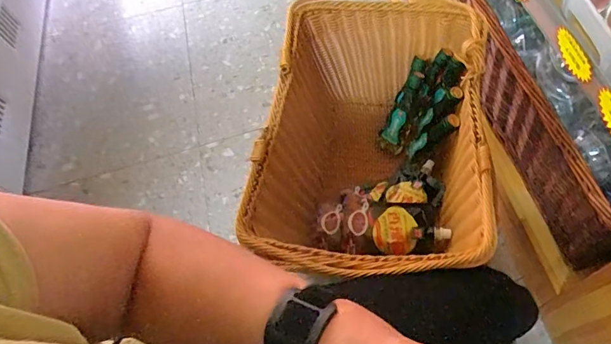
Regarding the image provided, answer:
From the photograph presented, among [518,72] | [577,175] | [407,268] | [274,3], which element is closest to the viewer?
[407,268]

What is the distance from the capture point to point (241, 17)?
147.0 cm

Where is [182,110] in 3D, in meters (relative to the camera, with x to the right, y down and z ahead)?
(-0.356, -0.187, 1.358)

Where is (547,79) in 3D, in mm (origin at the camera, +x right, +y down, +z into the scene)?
(430, -163, 708)

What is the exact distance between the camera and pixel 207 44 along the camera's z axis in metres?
1.473

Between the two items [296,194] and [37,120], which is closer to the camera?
[296,194]

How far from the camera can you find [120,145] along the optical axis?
136.1 cm

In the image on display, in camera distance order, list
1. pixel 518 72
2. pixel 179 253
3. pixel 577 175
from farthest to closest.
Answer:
pixel 518 72 > pixel 577 175 > pixel 179 253

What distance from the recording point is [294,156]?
776mm

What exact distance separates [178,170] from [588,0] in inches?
41.93

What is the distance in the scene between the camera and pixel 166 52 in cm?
149.2

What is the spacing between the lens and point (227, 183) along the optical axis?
1.242m

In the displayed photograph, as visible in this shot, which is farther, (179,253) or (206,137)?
(206,137)

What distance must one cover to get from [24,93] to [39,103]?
17.6 centimetres

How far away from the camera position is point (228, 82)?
1.368 metres

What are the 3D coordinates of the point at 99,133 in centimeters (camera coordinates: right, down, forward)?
(-59.4, -12.1, 139.5)

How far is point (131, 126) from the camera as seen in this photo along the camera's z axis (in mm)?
1365

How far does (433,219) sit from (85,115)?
1148mm

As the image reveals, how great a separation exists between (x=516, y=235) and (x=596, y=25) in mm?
543

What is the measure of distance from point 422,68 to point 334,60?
171 millimetres

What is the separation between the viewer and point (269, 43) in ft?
4.515

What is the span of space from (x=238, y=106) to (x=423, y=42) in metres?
0.703

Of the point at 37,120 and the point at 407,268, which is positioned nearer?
the point at 407,268
